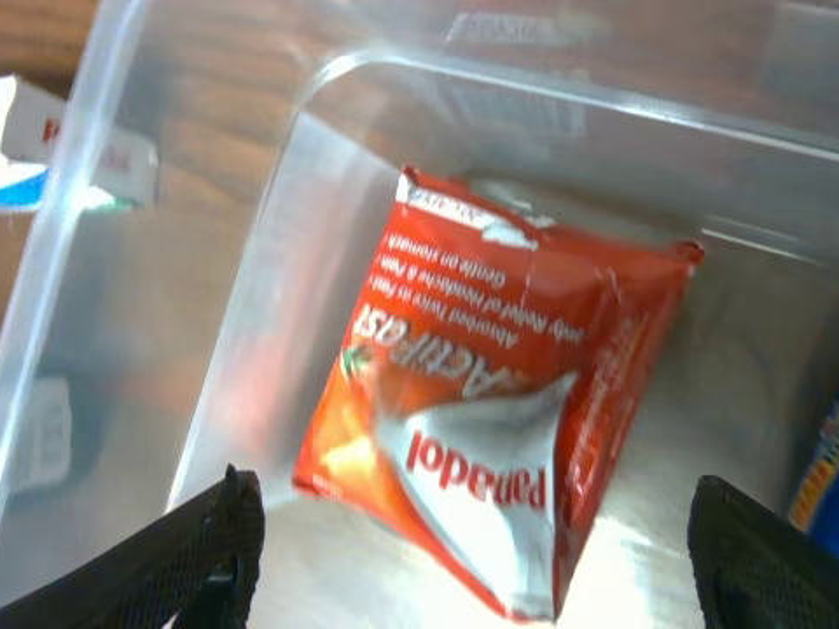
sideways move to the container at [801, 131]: 8.1cm to the right
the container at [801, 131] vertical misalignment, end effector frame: 5.4cm up
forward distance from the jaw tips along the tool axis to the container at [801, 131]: 7.5cm
